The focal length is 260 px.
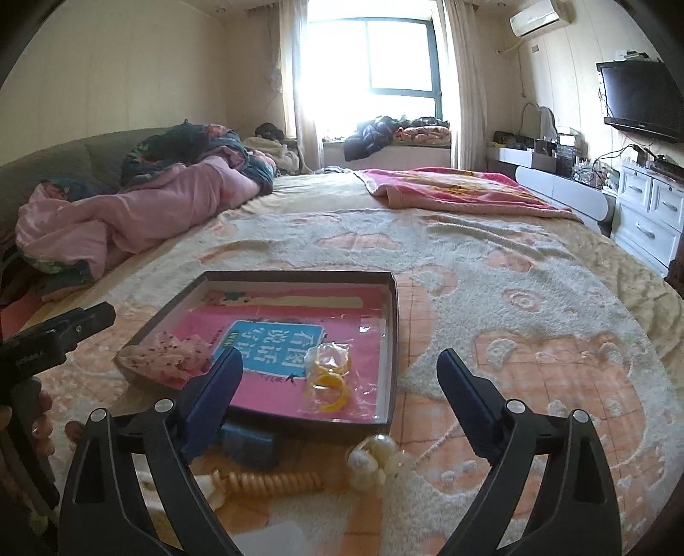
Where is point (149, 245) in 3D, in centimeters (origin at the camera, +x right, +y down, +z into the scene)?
(-58.9, -11.0, 65.5)

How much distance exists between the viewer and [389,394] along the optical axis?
20.7cm

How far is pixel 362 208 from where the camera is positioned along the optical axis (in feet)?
2.513

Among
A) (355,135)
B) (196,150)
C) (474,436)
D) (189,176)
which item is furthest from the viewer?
(355,135)

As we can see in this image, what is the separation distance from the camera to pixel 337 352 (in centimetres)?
24.8

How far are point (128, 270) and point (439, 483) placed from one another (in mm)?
758

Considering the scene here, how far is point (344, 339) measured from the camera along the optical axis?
0.291m

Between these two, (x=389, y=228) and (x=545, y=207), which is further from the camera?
(x=545, y=207)

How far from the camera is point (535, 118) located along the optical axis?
69.07 inches

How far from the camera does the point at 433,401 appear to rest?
20.6 cm

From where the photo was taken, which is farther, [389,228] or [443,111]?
[443,111]

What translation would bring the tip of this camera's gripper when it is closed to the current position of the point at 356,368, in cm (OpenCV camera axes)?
(1.6, 5.0, 12.0)

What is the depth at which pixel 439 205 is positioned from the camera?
69.9 cm

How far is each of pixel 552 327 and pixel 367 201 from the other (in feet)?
2.266

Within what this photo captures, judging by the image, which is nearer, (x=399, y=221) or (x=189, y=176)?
(x=399, y=221)

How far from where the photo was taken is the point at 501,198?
769 millimetres

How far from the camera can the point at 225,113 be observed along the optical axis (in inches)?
92.11

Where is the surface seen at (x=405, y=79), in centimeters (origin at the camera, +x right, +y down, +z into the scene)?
(84.7, -257.9, 254.8)

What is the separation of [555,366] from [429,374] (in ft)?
0.502

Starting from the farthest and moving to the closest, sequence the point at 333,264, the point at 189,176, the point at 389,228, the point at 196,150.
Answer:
the point at 196,150, the point at 189,176, the point at 389,228, the point at 333,264

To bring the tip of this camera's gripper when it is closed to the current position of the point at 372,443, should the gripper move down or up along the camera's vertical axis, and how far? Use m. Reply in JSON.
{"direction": "down", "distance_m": 0.066}

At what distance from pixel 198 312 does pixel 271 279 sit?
0.125 metres

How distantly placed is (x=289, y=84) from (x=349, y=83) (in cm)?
93.2

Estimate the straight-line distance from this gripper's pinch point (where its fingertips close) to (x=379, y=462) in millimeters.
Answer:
79

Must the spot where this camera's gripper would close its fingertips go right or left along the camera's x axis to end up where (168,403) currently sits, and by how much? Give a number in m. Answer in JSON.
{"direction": "left", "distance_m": 0.057}

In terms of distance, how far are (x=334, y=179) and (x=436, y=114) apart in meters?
2.413

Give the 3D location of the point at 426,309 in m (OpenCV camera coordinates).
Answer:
(0.114, 0.037, 0.330)
